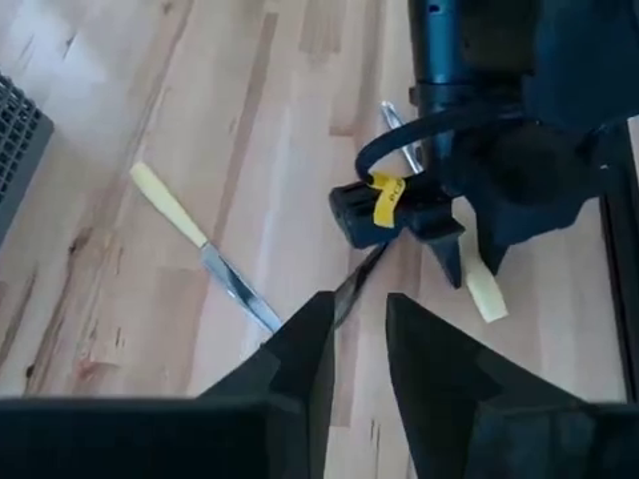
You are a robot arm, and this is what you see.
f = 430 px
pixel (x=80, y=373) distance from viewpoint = 0.334 m.
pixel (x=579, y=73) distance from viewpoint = 0.165 m.
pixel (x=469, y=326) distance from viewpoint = 0.317 m.
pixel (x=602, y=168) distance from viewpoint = 0.206 m.
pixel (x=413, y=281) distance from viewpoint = 0.335 m.
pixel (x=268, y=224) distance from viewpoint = 0.367 m.
